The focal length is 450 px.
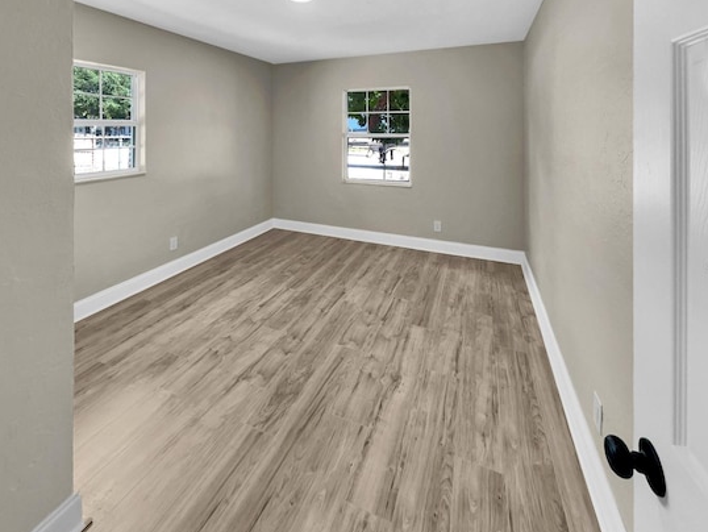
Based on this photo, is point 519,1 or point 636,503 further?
point 519,1

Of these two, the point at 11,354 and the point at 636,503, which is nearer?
the point at 636,503

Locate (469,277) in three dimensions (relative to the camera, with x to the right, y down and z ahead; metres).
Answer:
(1.19, 0.12, 4.75)

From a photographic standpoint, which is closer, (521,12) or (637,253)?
(637,253)

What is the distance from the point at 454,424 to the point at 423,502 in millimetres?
579

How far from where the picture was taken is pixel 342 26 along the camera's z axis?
4174mm

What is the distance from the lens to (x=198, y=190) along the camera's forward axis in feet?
16.3

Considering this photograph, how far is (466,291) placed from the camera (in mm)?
4301

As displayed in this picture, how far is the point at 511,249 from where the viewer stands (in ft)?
17.4

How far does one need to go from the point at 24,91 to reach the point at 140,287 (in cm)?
320

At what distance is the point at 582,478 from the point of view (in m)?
1.88

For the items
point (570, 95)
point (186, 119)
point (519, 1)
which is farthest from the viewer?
point (186, 119)

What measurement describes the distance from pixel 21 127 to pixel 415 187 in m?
4.83

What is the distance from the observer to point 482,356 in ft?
9.85

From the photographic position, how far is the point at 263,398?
7.98 feet

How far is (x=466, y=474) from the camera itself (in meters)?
1.90

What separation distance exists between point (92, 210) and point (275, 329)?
6.04 feet

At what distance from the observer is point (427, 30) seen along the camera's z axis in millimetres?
4354

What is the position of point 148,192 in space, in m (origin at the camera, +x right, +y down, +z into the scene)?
(-1.97, -0.70, 4.21)

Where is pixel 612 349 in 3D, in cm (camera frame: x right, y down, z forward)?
(93, 30, 166)

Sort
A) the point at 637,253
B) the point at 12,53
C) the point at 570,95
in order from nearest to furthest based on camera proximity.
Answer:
the point at 637,253, the point at 12,53, the point at 570,95

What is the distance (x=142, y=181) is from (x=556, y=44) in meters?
3.52

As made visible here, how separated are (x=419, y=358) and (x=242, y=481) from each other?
4.79ft
